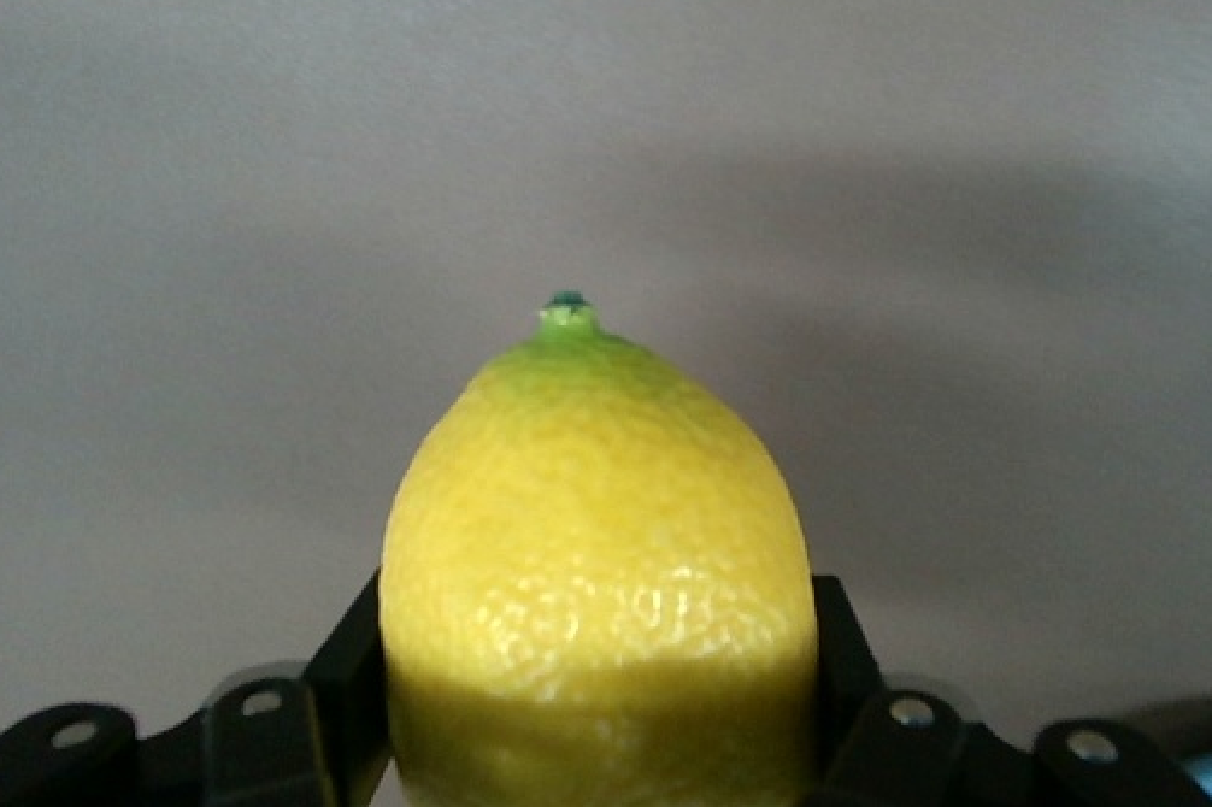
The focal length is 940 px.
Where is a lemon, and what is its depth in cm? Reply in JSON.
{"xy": [598, 613], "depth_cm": 11.0}
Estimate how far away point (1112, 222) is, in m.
0.262
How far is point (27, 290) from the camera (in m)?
0.277
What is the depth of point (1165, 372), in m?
0.269
